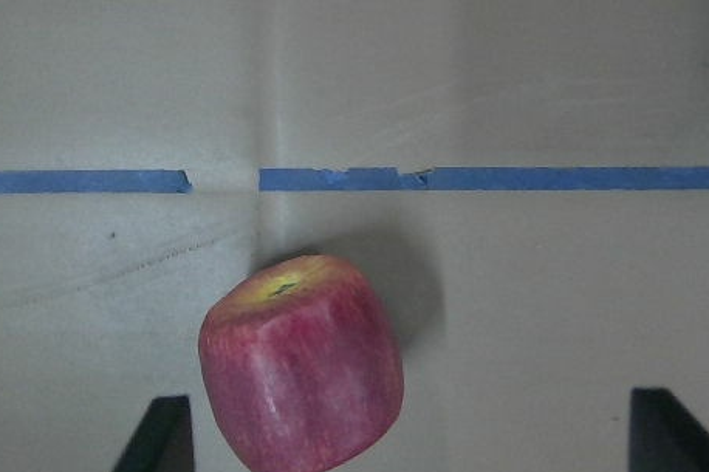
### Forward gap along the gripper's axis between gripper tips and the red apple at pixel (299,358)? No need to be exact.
4 inches in the pointing direction.

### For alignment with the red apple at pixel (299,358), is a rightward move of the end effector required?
No

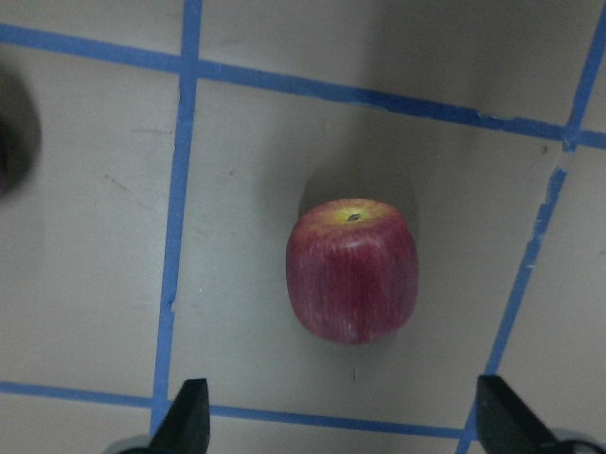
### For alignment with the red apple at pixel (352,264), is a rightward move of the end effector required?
Yes

